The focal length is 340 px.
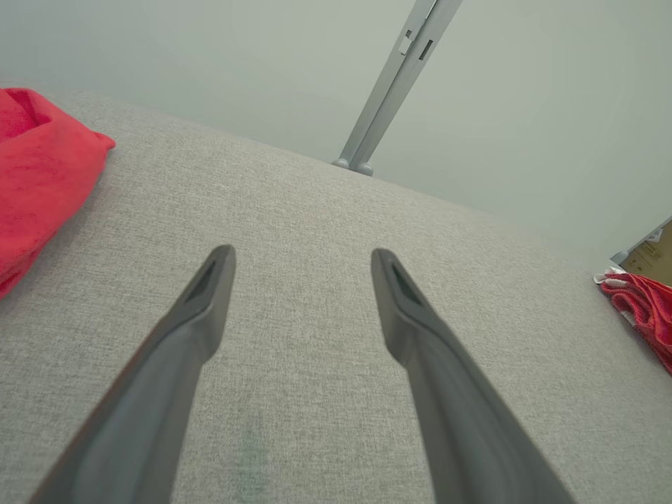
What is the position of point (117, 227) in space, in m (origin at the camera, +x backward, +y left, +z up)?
(-0.180, 0.124, 0.014)

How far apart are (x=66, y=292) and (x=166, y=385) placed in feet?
0.404

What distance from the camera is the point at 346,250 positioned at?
0.265m

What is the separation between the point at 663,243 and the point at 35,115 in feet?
4.565

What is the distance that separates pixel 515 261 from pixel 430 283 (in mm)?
152

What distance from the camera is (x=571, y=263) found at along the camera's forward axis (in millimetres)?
456

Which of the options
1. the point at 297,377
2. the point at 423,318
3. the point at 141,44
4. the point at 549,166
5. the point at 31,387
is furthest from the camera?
the point at 549,166

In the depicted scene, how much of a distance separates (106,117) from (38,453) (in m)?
0.236

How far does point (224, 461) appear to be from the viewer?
0.135 metres

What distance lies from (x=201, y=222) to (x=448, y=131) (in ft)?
2.012

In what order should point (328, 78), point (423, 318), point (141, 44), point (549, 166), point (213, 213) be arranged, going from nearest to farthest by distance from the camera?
point (423, 318)
point (213, 213)
point (141, 44)
point (328, 78)
point (549, 166)

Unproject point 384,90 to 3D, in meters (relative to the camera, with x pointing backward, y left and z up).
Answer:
(-0.593, -0.084, 0.280)

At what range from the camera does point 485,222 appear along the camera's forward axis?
0.423 meters

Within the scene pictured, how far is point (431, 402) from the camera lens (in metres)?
0.075

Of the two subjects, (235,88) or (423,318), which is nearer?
(423,318)

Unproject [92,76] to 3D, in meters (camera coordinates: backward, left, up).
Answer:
(-0.421, 0.337, 0.246)

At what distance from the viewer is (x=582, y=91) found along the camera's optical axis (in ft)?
2.265

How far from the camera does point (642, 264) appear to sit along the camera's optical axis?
3.503 ft

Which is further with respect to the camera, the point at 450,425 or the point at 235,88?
the point at 235,88

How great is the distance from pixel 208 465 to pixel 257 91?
0.520 metres

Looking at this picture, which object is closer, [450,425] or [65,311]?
[450,425]

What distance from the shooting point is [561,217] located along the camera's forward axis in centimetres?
96.4

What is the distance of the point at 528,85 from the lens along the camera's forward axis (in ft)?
2.160
